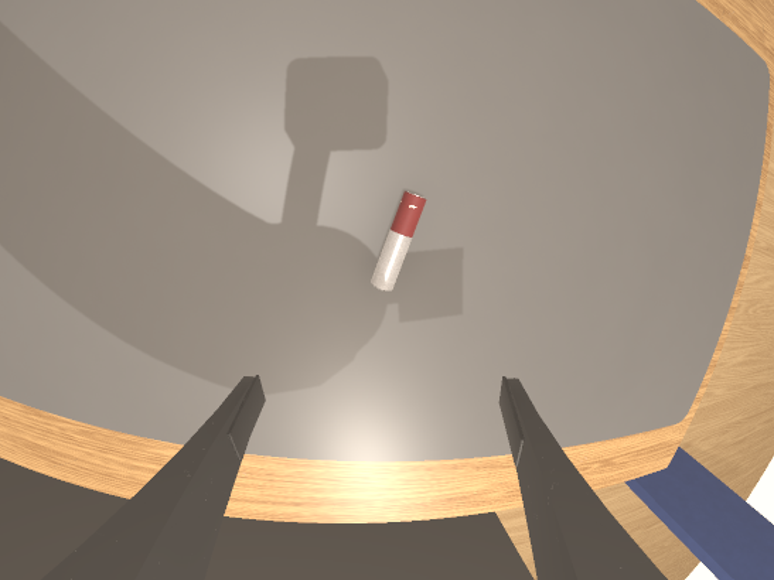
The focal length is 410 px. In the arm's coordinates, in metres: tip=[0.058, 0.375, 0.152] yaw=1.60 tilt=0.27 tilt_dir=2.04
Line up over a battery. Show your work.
Battery: at (398, 241)
Going straight down, the gripper lands at: (347, 288)
Offset right in the picture ≈ 0.023 m
Offset up in the picture ≈ 0.023 m
Picture right, in the arm's axes = (cos(yaw), sin(yaw)) = (cos(1.60), sin(1.60)) = (-0.029, 1.000)
Picture up, in the arm's axes = (-sin(yaw), cos(yaw)) = (-1.000, -0.029)
Move = offset right × picture right + offset up × picture up = 0.023 × (-0.029, 1.000) + 0.023 × (-1.000, -0.029) = (-0.024, 0.022) m
Goal = tip + move = (0.058, 0.375) + (-0.024, 0.022) = (0.034, 0.397) m
Distance to move = √((-0.024)² + 0.022²) = 0.033 m
Lined up already (within 0.02 m)? 0.033 ≥ 0.02, so no
